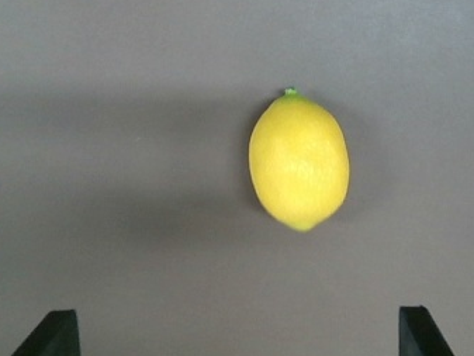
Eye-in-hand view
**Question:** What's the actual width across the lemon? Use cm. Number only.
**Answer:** 7.7

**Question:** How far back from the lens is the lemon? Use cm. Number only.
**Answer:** 34.5

